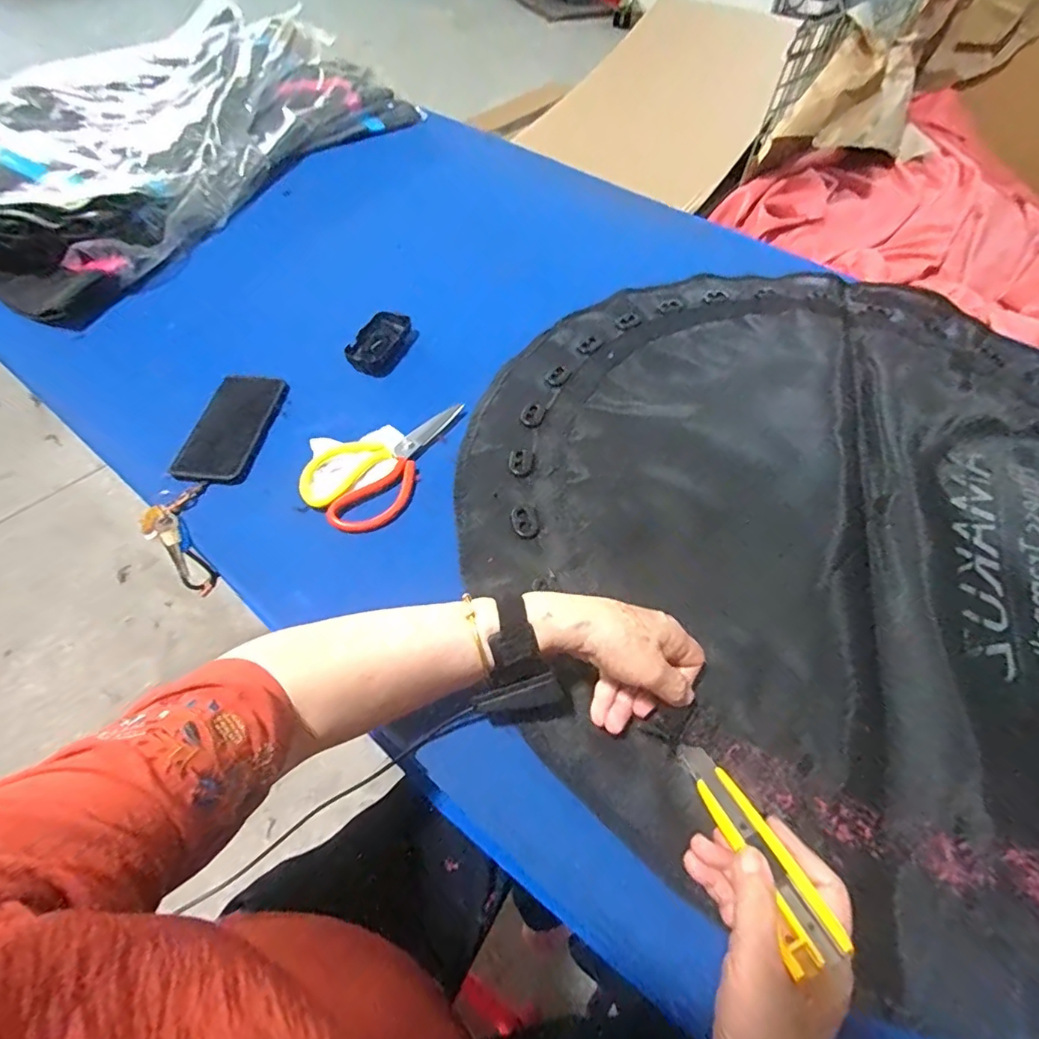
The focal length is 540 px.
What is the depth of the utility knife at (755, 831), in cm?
37.4
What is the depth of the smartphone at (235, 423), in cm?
62.9
